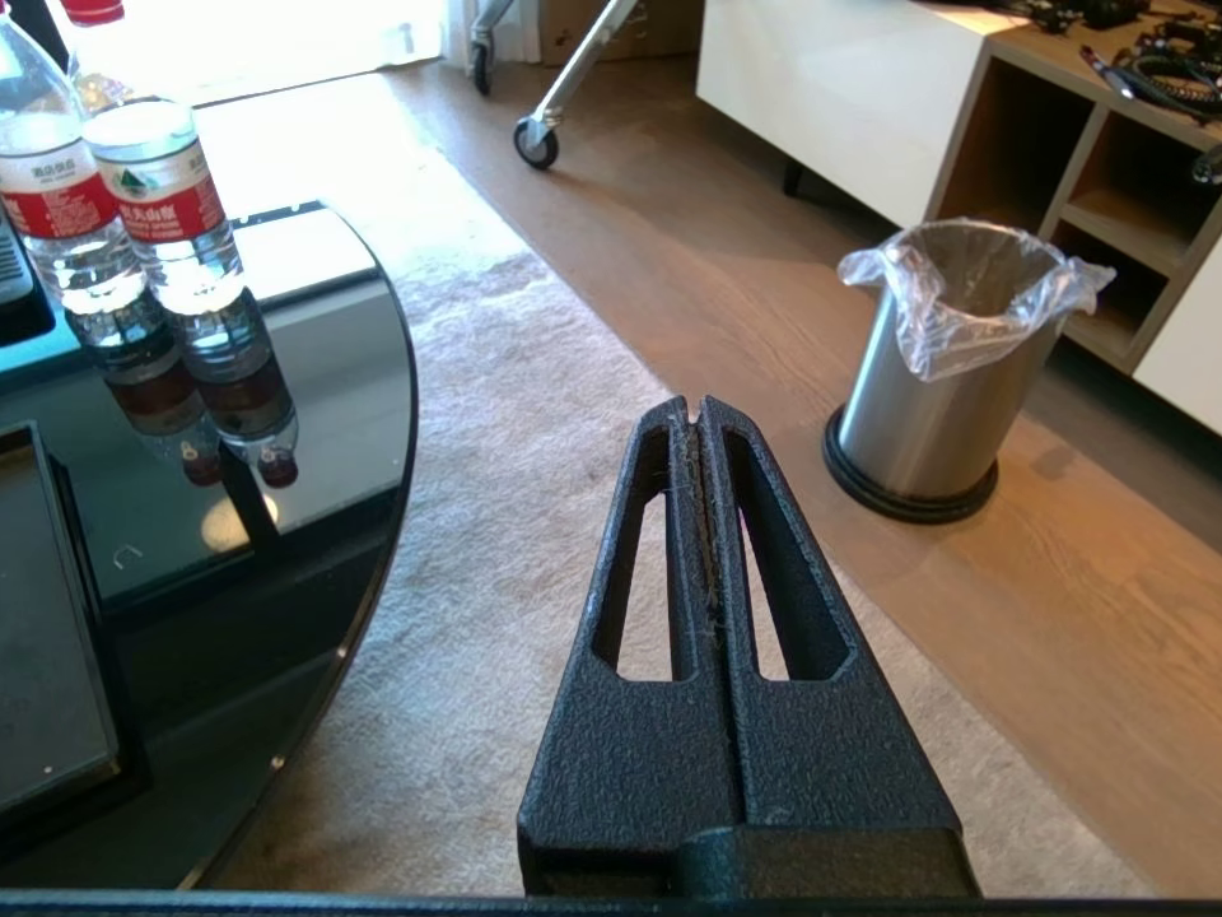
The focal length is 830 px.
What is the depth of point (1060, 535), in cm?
104.9
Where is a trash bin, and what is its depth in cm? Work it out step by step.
Pixel: (980, 284)
Edges: (850, 495), (1001, 227)
Apparent size = sqrt((1001 - 850)^2 + (495 - 227)^2) = 308 px
Physical size ≈ 36.5 cm
Distance = focal length * physical size / apparent size = 830 * 36.5 / 308 = 98.4 cm
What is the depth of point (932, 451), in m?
0.99
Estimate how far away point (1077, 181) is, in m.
1.05
